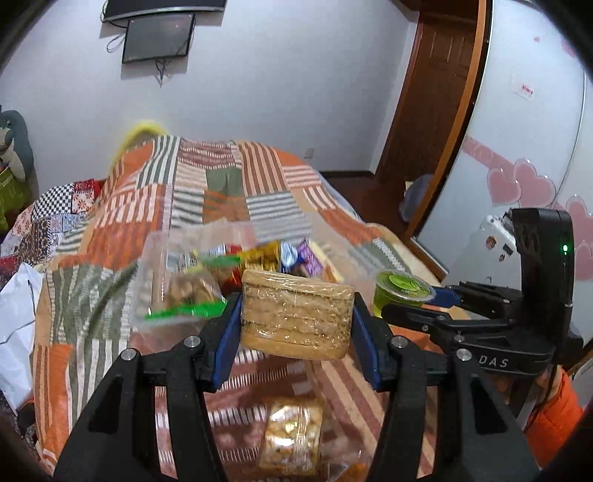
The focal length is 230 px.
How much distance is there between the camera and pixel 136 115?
963 mm

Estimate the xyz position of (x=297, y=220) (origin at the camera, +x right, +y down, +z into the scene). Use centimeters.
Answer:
(0.0, -4.4, 51.5)

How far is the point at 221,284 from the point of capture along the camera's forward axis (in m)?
0.23

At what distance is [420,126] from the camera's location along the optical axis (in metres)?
1.65

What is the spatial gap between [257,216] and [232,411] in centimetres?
43.0

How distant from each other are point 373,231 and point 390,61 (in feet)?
6.90

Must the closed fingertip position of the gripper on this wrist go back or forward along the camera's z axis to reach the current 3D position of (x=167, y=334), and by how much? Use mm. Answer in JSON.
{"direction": "forward", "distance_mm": 32}

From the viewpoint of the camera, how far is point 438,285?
0.36 m

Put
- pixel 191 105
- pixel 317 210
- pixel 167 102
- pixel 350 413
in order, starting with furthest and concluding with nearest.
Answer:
pixel 191 105, pixel 167 102, pixel 317 210, pixel 350 413

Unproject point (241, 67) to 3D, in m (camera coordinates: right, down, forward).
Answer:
(-0.354, -1.084, 1.107)

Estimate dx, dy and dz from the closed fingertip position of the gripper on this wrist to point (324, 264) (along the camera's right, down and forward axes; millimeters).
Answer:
(37, -1, 175)

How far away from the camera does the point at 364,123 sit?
191.1cm

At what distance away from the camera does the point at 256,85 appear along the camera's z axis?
4.083 feet

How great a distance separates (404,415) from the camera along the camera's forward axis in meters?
0.04

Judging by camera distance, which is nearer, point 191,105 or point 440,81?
point 191,105

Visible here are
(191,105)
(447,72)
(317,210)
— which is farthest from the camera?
(447,72)

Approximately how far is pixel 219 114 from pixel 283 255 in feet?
4.49

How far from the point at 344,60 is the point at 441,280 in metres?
1.77

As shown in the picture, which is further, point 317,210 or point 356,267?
point 317,210

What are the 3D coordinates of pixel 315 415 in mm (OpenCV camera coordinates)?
(16, 148, 149)

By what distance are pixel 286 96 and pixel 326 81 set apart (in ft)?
1.19

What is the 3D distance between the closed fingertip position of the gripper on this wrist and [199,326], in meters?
0.10

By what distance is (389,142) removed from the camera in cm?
200.9

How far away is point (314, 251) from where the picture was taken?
332 millimetres

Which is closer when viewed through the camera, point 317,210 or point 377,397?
point 377,397

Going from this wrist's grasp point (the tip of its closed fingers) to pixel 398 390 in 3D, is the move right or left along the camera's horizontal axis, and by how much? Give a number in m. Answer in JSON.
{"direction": "right", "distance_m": 0.030}

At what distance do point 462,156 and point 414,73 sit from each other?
3.996 feet
